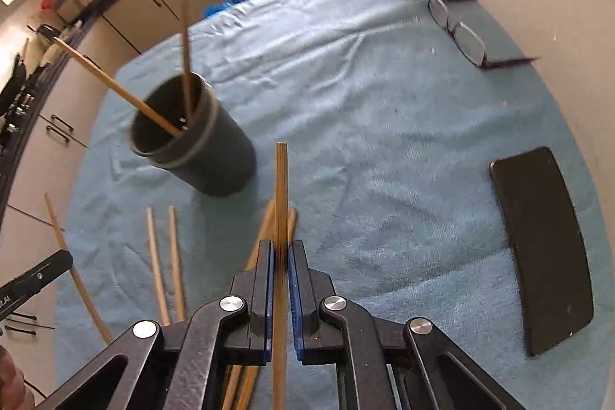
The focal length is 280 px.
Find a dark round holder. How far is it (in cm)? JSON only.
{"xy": [214, 156], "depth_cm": 22.4}
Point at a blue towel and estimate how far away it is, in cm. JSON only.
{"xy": [332, 66], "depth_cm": 29.2}
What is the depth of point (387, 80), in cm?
25.8
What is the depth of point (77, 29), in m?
1.03
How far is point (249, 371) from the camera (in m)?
0.18
